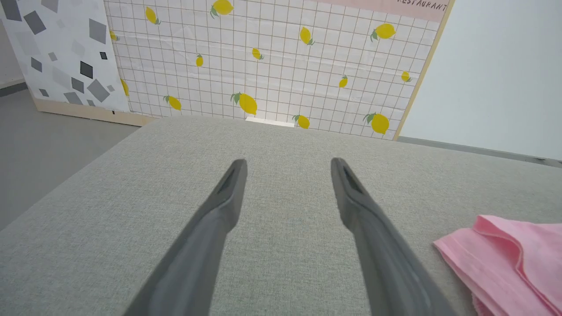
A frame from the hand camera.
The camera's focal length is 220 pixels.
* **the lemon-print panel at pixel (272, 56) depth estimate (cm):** 82.9
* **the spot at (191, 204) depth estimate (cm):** 24.3
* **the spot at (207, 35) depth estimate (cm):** 80.8
